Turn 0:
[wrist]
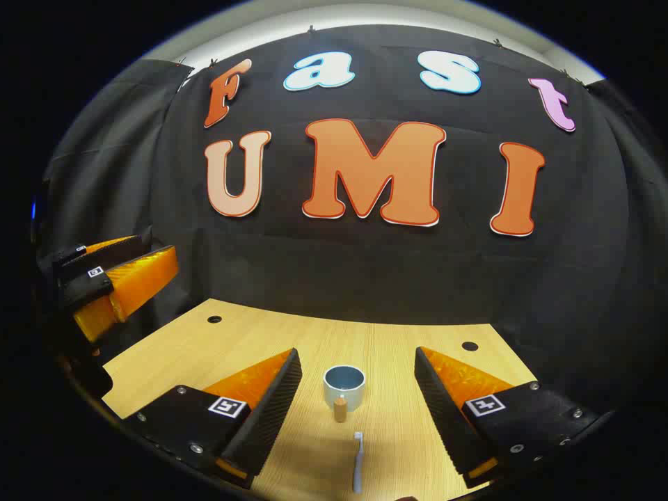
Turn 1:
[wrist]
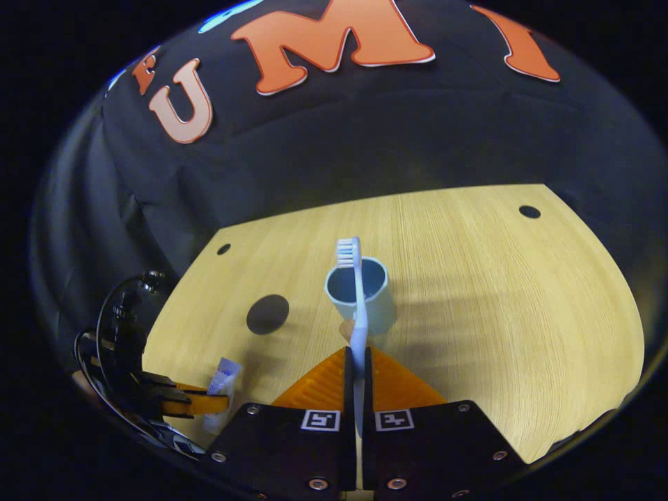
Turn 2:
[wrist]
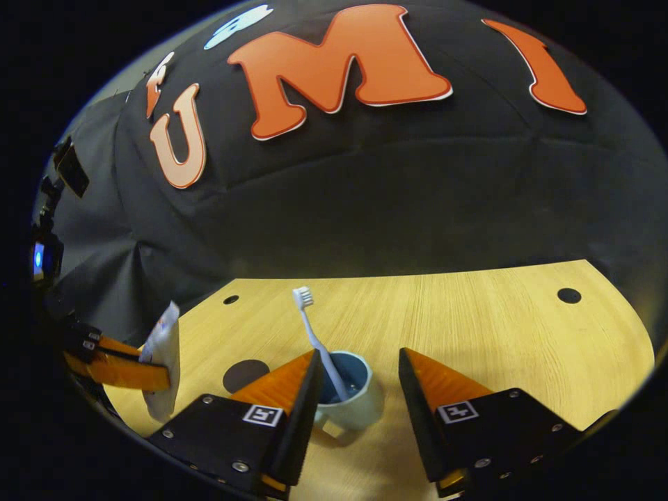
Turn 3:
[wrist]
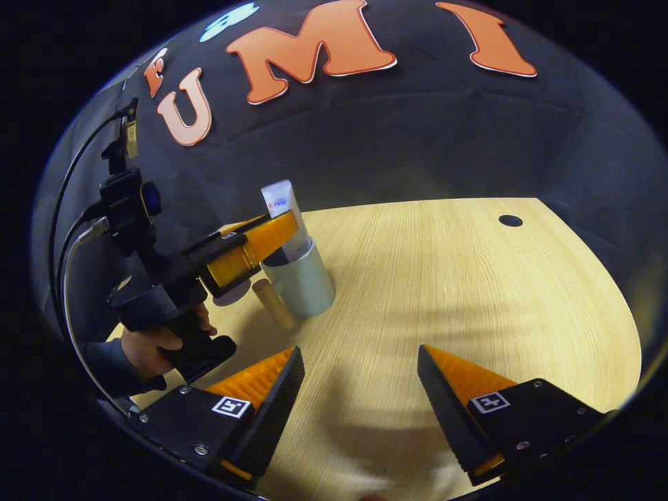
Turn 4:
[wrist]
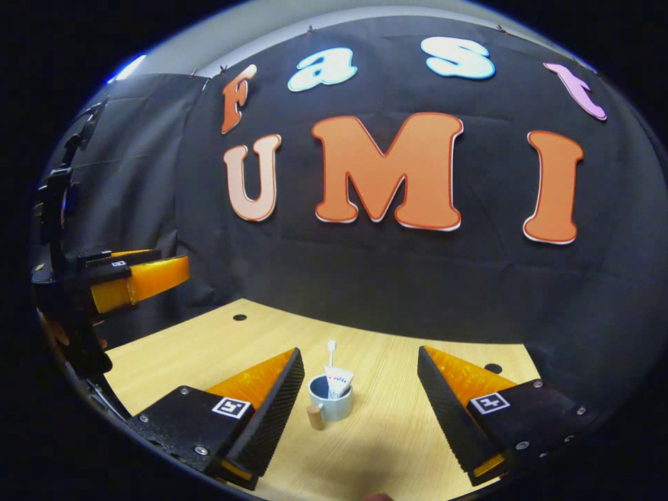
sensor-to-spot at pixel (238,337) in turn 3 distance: 317mm
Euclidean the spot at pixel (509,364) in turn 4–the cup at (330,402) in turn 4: 509mm
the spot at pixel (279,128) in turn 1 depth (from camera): 464mm
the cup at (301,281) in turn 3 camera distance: 288mm
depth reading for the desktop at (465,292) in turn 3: 269mm
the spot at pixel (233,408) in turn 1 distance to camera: 253mm
